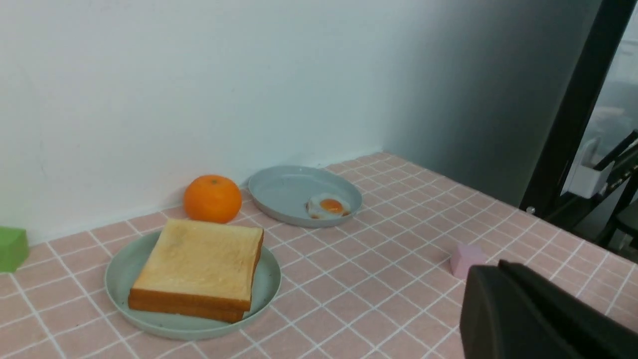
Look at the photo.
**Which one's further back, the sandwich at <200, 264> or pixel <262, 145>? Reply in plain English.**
Given the sandwich at <200, 264> and pixel <262, 145>, the farther one from the lens is pixel <262, 145>.

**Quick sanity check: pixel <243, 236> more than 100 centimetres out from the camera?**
no

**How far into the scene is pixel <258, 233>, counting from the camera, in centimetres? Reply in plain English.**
The estimated depth of pixel <258, 233> from the camera is 55.6 centimetres.

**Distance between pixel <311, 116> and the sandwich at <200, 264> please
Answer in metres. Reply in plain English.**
A straight line from pixel <311, 116> to the sandwich at <200, 264> would be 0.398 metres long.

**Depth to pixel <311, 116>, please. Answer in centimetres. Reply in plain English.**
Looking through the camera, pixel <311, 116> is about 82.0 centimetres away.

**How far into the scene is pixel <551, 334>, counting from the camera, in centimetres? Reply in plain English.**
The distance between the lens and pixel <551, 334> is 8.7 centimetres.

